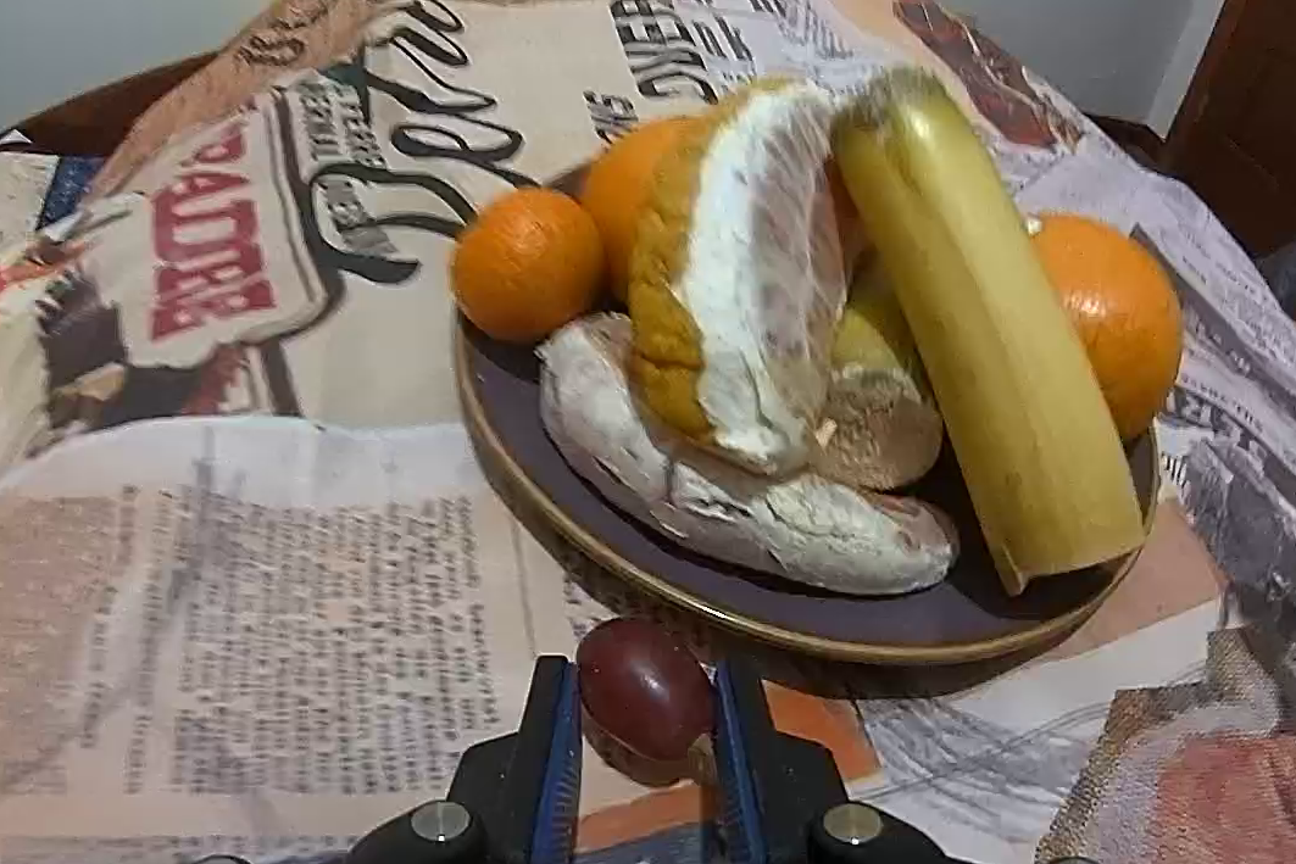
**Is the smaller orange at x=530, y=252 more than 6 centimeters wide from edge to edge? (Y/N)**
N.

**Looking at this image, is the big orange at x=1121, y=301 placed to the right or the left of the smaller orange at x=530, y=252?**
Right.

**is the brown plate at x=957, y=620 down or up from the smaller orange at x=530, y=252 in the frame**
Down.

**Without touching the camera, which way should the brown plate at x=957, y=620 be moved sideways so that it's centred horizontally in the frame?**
Left.

